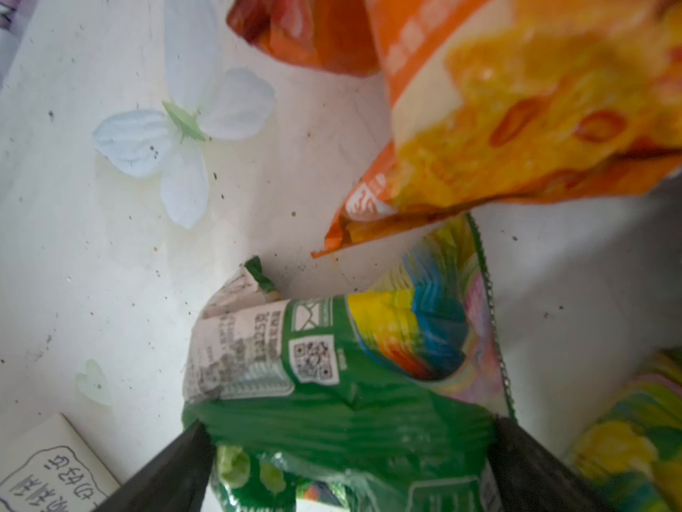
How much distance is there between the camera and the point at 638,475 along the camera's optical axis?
0.216 ft

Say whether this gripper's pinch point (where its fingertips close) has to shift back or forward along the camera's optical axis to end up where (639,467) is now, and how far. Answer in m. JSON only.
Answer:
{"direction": "back", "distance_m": 0.024}

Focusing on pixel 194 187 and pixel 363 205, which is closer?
pixel 363 205

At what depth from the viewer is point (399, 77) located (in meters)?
0.051

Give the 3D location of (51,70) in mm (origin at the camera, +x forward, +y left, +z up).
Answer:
(183, 170, 102)

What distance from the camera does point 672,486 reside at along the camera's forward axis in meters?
0.063

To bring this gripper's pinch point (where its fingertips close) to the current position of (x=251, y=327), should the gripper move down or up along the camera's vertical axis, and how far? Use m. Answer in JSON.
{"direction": "up", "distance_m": 0.037}

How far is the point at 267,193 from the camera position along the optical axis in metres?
0.148

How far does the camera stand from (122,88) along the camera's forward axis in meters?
0.168

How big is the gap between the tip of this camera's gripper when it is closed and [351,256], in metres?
0.071

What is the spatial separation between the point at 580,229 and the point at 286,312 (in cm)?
11.4

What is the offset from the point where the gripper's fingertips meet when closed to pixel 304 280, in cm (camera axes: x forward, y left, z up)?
(5.6, 2.1, 4.3)

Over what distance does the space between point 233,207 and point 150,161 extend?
58 mm

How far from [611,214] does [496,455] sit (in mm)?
92

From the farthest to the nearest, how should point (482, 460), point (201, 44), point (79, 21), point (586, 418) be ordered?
point (79, 21) → point (201, 44) → point (586, 418) → point (482, 460)

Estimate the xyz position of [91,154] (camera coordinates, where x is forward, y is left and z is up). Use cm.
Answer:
(18.2, 14.9, 5.6)

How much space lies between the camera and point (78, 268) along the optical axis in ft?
0.652

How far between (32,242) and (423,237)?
0.876 feet

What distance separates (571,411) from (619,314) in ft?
0.142

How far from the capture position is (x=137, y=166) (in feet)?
0.564

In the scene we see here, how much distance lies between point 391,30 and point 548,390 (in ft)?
0.453

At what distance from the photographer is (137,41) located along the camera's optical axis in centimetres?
16.1

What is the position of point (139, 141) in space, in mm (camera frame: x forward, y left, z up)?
(169, 112, 60)

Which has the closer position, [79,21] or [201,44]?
[201,44]

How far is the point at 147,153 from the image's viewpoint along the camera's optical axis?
16.9 centimetres

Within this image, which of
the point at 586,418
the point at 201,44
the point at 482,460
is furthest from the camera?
the point at 201,44
